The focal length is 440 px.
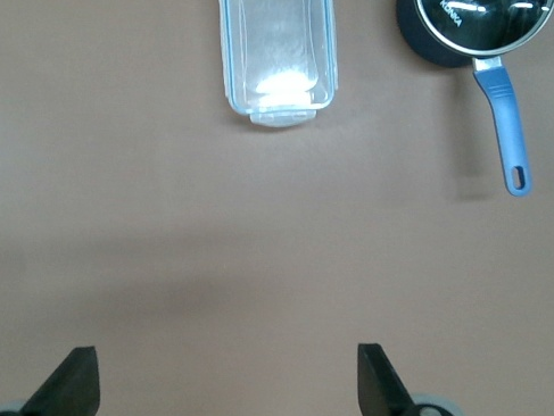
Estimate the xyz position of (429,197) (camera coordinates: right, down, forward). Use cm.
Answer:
(21.5, -1.6, 63.1)

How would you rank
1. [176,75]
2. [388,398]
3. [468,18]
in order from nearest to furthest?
1. [388,398]
2. [468,18]
3. [176,75]

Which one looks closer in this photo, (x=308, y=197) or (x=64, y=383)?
(x=64, y=383)

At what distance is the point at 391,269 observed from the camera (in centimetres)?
63.7

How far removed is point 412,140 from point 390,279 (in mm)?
199

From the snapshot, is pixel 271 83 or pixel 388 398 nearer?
pixel 388 398

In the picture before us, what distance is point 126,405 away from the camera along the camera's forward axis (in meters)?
0.636

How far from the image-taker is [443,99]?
620 mm

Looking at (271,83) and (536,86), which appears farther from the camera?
(536,86)

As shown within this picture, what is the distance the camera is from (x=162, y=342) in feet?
2.067

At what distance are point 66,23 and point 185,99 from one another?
196 mm

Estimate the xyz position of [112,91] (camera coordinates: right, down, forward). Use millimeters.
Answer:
(-229, -162, 596)

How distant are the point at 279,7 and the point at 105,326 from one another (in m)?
0.498

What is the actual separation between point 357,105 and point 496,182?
0.743ft

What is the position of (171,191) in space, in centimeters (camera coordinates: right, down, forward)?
(-14.9, -2.3, 61.2)

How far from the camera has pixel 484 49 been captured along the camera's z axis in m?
0.546

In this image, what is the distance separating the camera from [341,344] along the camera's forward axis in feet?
2.108

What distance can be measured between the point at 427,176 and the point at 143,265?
0.420 metres

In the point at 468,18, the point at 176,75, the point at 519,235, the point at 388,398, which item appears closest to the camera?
the point at 388,398

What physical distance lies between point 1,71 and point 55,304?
33.7 centimetres

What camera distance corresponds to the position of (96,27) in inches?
23.11

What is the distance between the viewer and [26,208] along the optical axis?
605 mm

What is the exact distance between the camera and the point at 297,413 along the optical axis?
648 mm
